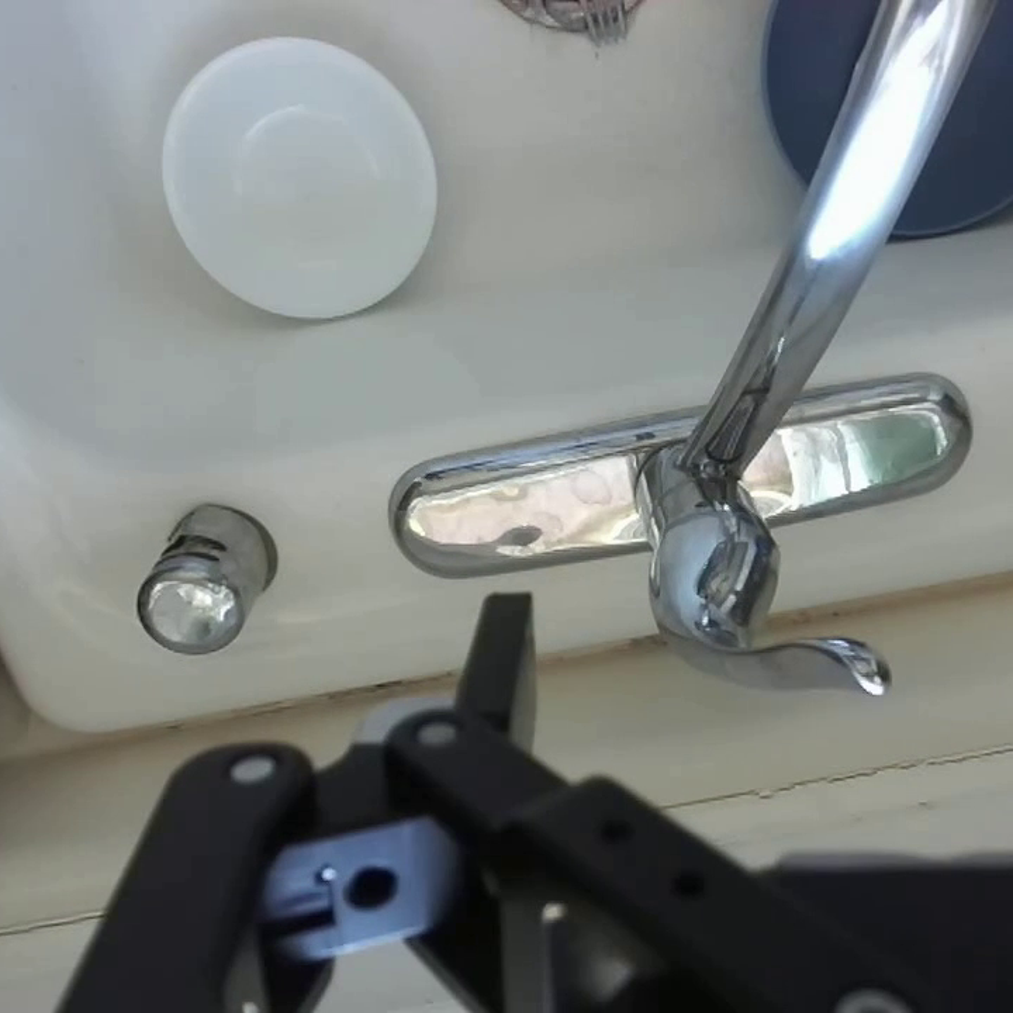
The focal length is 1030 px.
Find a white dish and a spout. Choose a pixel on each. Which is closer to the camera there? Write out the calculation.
White dish: at (301, 177), depth ≈ 53.5 cm
Spout: at (840, 211), depth ≈ 29.5 cm
Comparison: 29.5 < 53.5
Answer: spout
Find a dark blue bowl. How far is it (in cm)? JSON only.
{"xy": [995, 125], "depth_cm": 53.2}
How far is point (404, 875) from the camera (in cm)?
11.4
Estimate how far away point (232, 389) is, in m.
0.496
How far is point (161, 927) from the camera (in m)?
0.086
